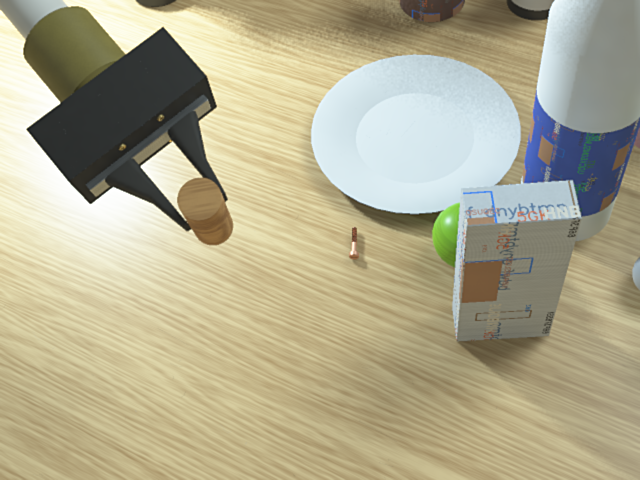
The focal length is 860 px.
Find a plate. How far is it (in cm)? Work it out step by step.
Position in the image: (415, 133)
Edge pixels: (326, 175), (503, 89)
Apparent size = √((503 - 326)² + (175 - 89)²) = 197 px
Physical size ≈ 21.2 cm
Depth = focal length × physical size / apparent size = 860 × 21.2 / 197 = 92.5 cm
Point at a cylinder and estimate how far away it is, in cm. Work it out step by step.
Position in the image: (205, 211)
Edge pixels: (187, 221), (224, 202)
Apparent size = √((224 - 187)² + (221 - 202)²) = 42 px
Physical size ≈ 2.7 cm
Depth = focal length × physical size / apparent size = 860 × 2.7 / 42 = 55.3 cm
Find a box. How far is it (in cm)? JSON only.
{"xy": [512, 258], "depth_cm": 65.0}
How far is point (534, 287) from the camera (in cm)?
68.6
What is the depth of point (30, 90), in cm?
98.6
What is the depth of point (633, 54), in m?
0.614
